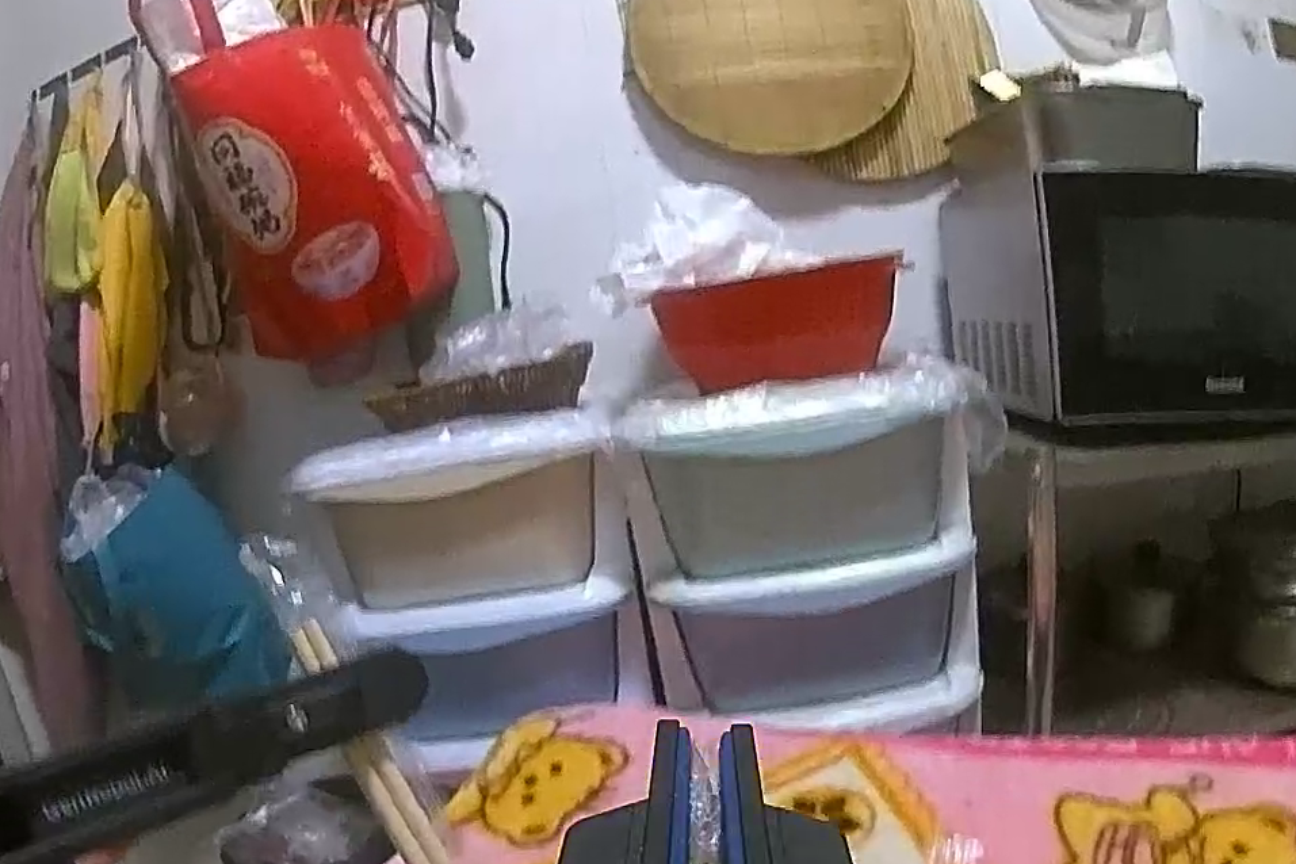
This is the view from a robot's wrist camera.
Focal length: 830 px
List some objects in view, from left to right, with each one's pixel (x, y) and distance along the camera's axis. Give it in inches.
blue plastic bag: [155, 577]; 35.2 in
plastic storage drawer: [465, 509]; 32.0 in
brown wicker basket: [555, 382]; 33.1 in
plastic storage drawer: [722, 515]; 31.5 in
plastic storage drawer: [775, 658]; 34.0 in
red plastic basin: [829, 318]; 30.9 in
stainless steel pot: [1143, 589]; 40.2 in

